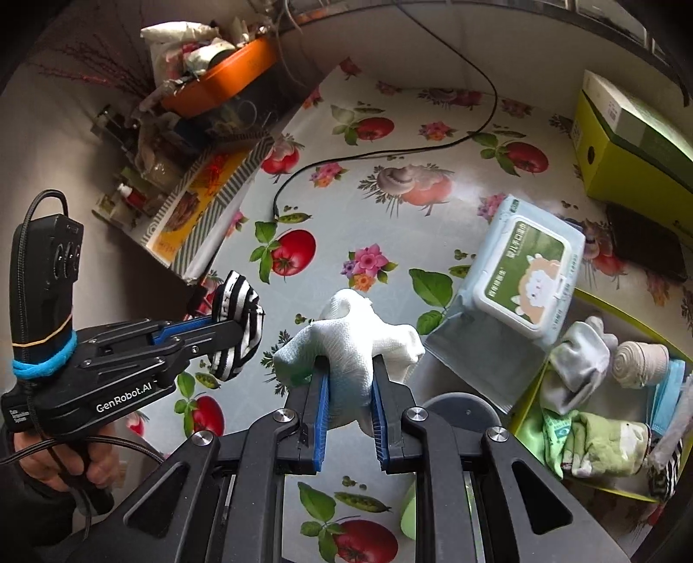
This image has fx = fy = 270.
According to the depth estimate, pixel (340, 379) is 10.3 cm from the camera.
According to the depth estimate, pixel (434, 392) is 22.1 cm from the camera.
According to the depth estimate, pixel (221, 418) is 28.5 cm from the camera.
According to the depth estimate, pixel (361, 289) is 28.3 cm from the camera.
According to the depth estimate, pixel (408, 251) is 28.1 cm from the camera.
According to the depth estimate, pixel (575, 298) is 17.7 cm from the camera.
